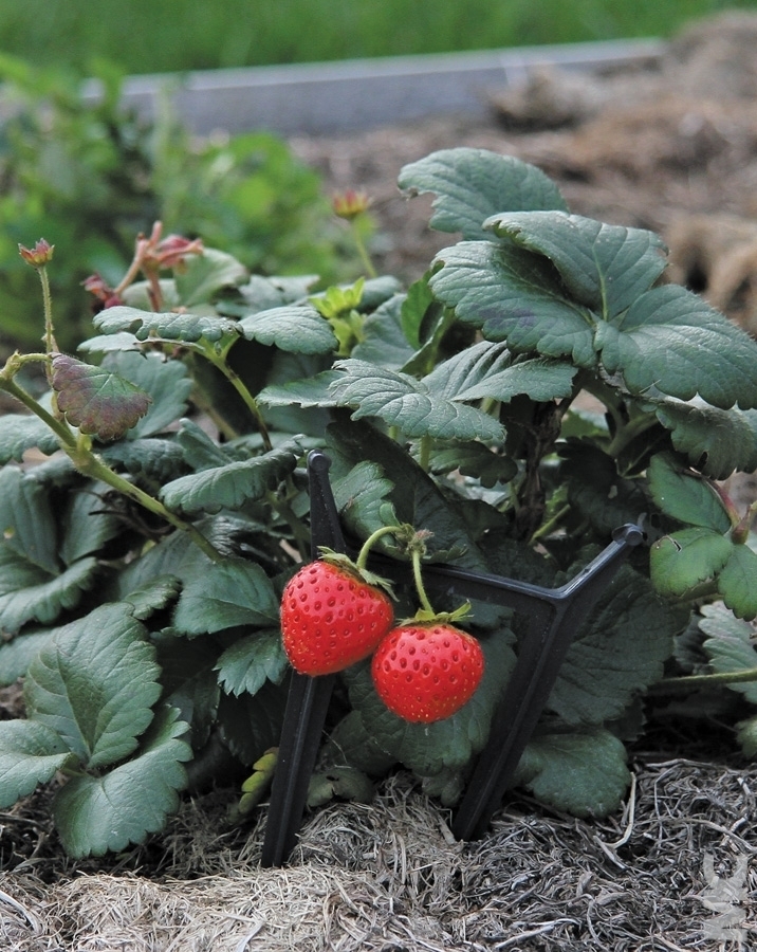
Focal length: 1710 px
> Is the separation between the plant stem at x=139, y=497 and the camera under 50 inches? Reply YES or NO.
YES
> What depth does the camera see the black plastic plant support at x=513, y=708 at? Use a full sentence.
The camera's distance to the black plastic plant support at x=513, y=708 comes out to 20.0 inches.
> depth of the ripe red strawberry at x=332, y=618
Use a full sentence.
The depth of the ripe red strawberry at x=332, y=618 is 18.1 inches.
> How far does the red-tinged leaf at x=97, y=398 lie from the point of view of this shot? Use a full sentence.
The depth of the red-tinged leaf at x=97, y=398 is 19.3 inches.
> Tell me the distance between the spot at x=503, y=306 and the black plastic plant support at x=513, y=708. Use a full sentence.
The Euclidean distance from the spot at x=503, y=306 to the black plastic plant support at x=513, y=708 measures 4.7 inches.
> How far off is the green strawberry leaf at x=588, y=256 from whoever took this picture? Use a full sentence.
The range from the camera to the green strawberry leaf at x=588, y=256 is 20.6 inches.
> What distance is the spot at x=597, y=694 from the camera at? Use a full sentence.
The z-distance from the camera to the spot at x=597, y=694 is 21.3 inches.
